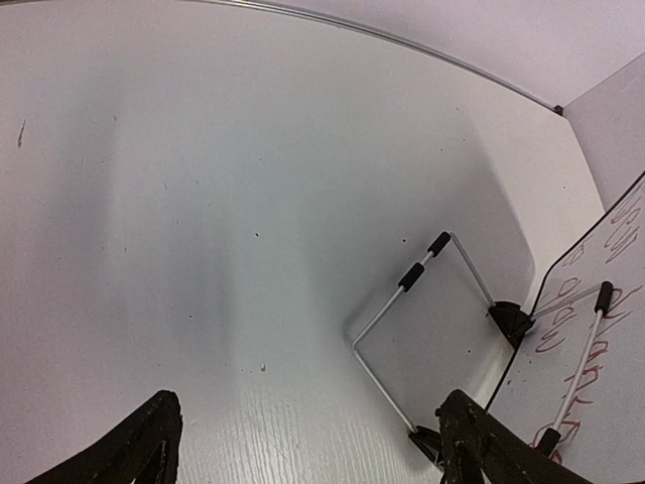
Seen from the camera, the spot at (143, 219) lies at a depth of 22 cm.
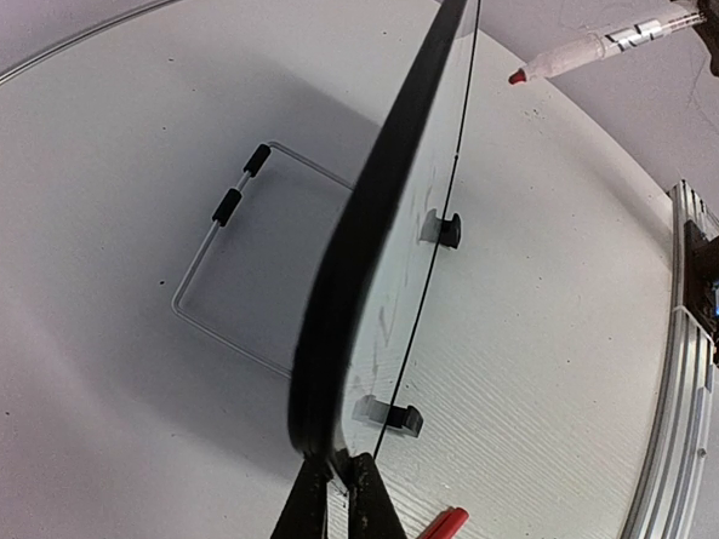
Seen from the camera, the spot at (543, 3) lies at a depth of 51 cm.
